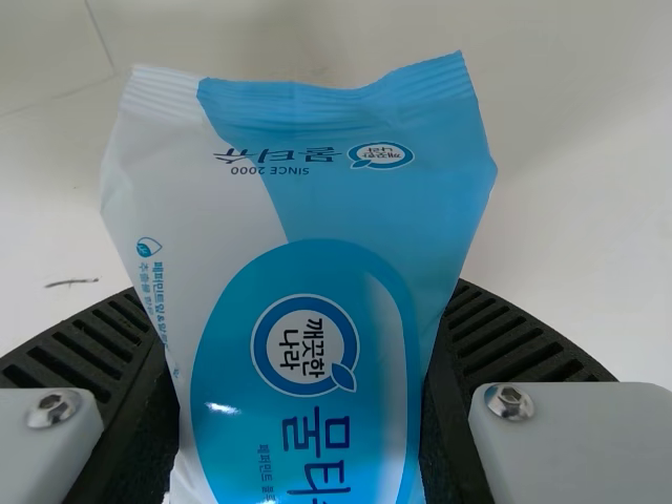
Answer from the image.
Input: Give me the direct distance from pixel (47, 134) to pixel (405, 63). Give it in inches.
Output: 5.4
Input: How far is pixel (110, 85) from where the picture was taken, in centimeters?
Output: 15.1
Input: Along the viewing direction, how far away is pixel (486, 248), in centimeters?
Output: 16.8
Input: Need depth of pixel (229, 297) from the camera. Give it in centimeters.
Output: 7.7
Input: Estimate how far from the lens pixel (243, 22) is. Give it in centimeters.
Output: 14.5
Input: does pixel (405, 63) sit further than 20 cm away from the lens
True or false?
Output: False.
